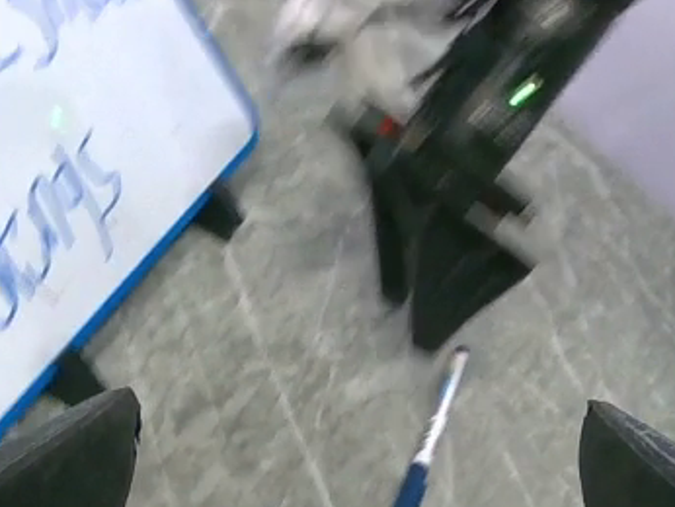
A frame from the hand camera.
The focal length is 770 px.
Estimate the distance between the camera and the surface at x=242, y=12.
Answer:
The camera is separated from the surface at x=242, y=12 by 66.9 centimetres.
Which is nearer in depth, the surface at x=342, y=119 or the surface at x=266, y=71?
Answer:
In this photo, of the surface at x=342, y=119 and the surface at x=266, y=71, the one closer to the camera is the surface at x=342, y=119.
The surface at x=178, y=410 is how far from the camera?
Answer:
The distance between the lens and the surface at x=178, y=410 is 40.2 centimetres.
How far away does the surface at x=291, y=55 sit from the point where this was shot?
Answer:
The surface at x=291, y=55 lies at roughly 35.9 centimetres from the camera.
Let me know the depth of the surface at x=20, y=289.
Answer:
The depth of the surface at x=20, y=289 is 36.5 centimetres.
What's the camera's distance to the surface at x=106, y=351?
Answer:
The surface at x=106, y=351 is at a depth of 41.1 centimetres.
